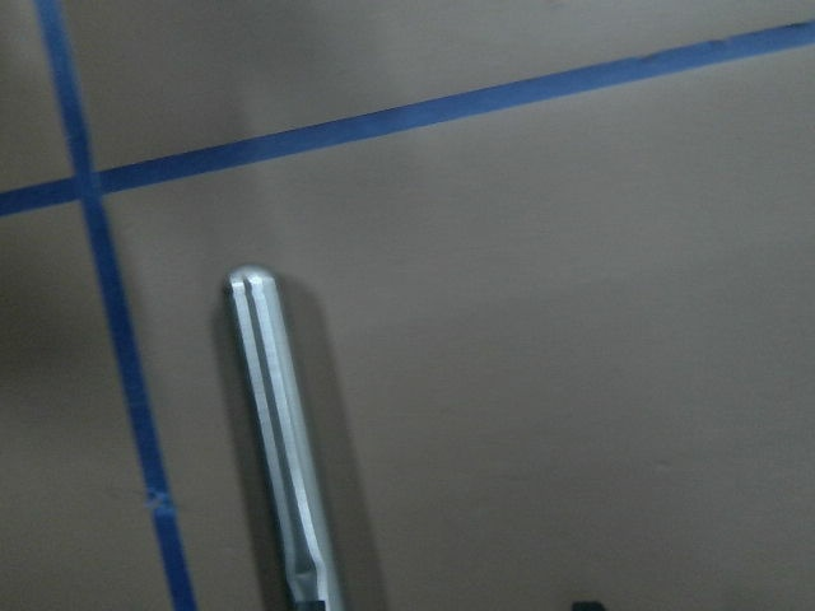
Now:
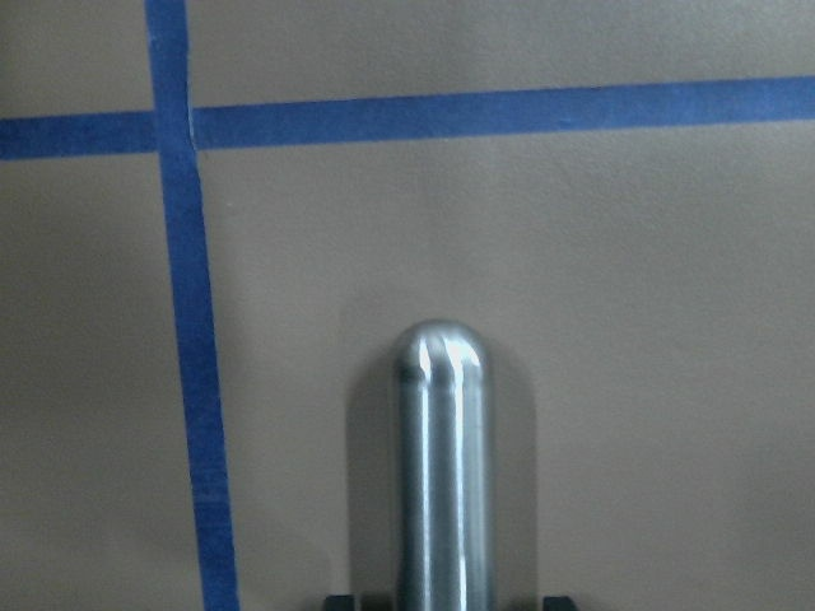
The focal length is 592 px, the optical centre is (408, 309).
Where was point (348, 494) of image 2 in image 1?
[125, 415]
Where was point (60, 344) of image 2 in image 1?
out of view
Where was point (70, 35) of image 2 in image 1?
out of view
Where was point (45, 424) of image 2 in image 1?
out of view
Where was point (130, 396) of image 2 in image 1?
out of view
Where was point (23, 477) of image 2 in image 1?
out of view
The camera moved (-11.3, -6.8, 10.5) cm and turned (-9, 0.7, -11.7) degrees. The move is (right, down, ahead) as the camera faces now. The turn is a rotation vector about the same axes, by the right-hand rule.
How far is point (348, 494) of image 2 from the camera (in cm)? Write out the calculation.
Same point in image 1: (125, 415)
Lens distortion: small
Corrected for the turn = (125, 415) rotated by (9, -0.7, 11.7) degrees = (112, 262)
Parallax in x = 112 - 348 = -236 px
Pixels from centre = 112 - 408 = -296 px
Depth = (focal length * move right - pixels from centre * move ahead) / parallax = (592 * (-11.3) - (-296) * 10.5) / (-236) = (-6689.6 - (-3108)) / (-236) = -3581.6 / (-236) = 15.2 cm
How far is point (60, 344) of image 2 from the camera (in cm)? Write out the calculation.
Same point in image 1: out of view, so can't triangulate
Depth ≈ 14.9 cm
